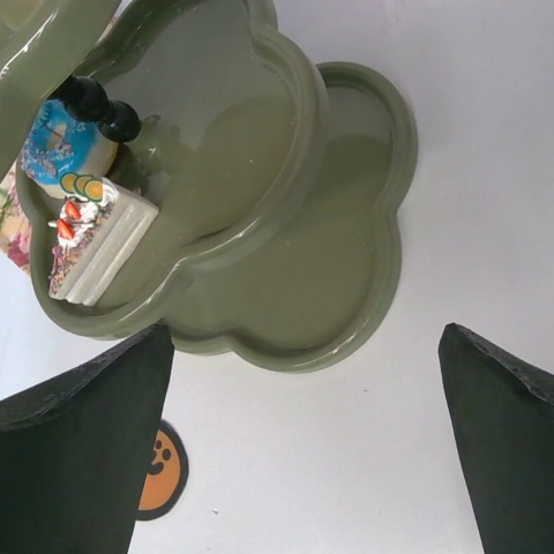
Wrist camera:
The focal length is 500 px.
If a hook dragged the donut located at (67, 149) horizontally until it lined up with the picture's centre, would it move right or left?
right

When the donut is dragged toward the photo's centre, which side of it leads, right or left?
right

